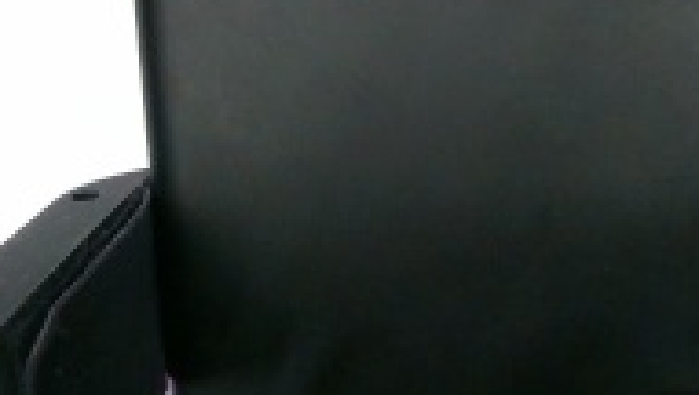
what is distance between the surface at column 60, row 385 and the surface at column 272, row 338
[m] 0.021m
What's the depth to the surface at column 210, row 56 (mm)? 76mm
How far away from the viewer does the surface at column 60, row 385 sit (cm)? 6.8cm
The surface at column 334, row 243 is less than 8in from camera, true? yep
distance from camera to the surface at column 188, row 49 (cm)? 7.6cm
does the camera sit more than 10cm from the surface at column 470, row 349 nope
